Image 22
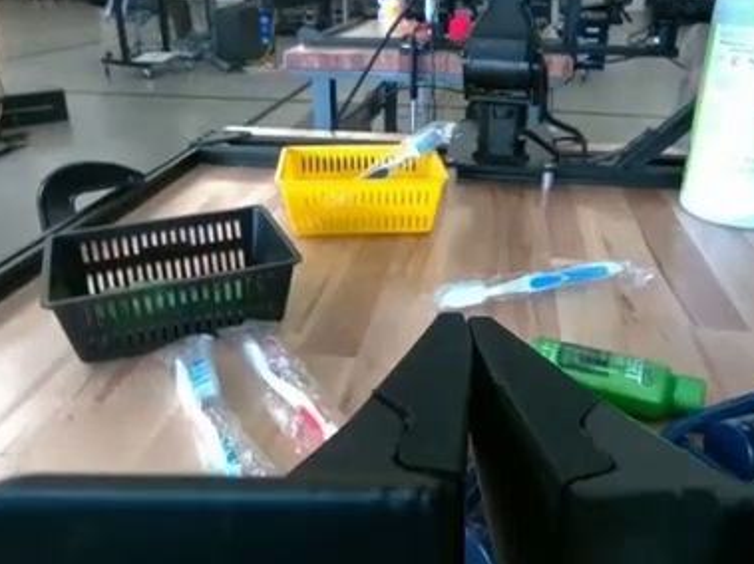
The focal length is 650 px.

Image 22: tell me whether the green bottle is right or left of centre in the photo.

right

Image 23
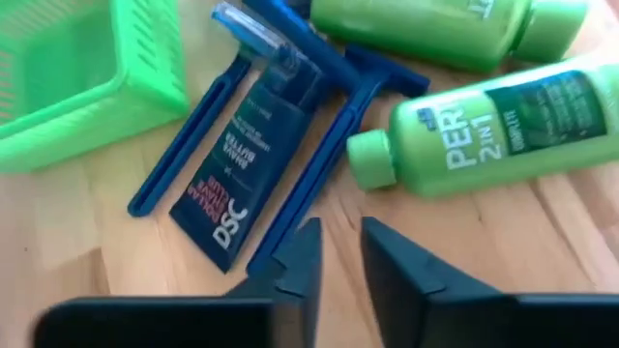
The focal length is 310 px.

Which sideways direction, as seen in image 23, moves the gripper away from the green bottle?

left

